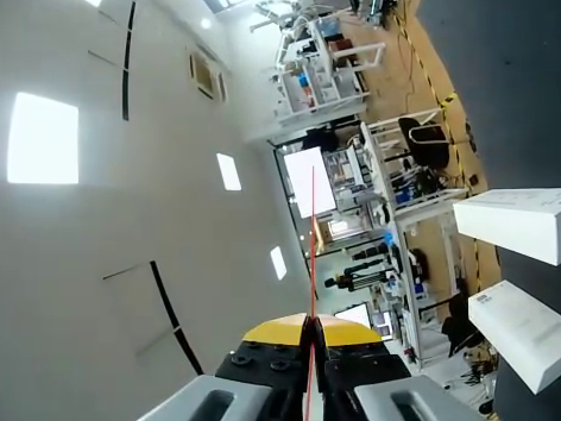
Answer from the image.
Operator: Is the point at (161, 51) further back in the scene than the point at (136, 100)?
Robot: yep
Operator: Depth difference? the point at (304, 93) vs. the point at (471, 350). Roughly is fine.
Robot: 2.5 m
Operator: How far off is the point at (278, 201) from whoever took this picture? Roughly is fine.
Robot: 6.3 m
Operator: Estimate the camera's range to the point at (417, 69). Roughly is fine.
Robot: 1.8 m
